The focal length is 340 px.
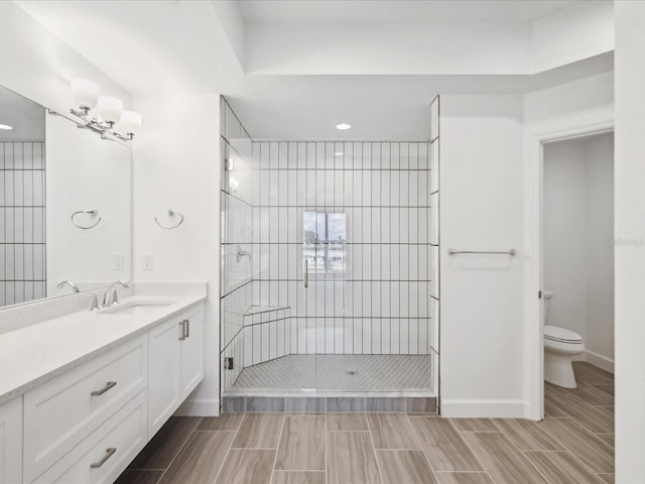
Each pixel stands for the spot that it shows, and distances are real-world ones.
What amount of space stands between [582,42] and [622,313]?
206cm

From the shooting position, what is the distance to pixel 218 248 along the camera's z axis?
8.00 ft

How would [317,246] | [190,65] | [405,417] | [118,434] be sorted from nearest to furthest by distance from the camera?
[118,434] → [190,65] → [405,417] → [317,246]

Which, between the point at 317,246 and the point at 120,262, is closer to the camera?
the point at 120,262

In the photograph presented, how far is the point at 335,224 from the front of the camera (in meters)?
3.34

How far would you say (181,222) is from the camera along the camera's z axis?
2441 millimetres

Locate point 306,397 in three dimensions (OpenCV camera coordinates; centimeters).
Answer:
(-12, 117, 251)

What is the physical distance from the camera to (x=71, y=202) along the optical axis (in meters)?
1.96

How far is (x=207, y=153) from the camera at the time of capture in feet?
8.04

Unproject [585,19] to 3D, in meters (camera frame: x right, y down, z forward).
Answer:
(1.57, -1.33, 2.00)

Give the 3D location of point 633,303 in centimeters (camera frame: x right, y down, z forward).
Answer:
(65, 13, 70)

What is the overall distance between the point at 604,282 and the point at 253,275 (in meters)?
3.47

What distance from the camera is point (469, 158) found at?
2477 millimetres

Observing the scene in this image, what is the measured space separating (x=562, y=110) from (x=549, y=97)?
134 millimetres

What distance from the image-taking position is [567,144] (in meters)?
3.45

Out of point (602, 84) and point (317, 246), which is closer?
point (602, 84)

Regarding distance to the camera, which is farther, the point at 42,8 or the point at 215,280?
the point at 215,280

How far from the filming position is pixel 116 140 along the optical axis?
231 centimetres

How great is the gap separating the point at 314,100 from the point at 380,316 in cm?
215

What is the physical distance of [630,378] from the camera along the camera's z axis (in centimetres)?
71

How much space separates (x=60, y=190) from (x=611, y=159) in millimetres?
4438

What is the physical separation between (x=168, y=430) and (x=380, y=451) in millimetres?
1400

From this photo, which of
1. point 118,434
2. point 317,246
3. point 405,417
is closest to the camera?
point 118,434
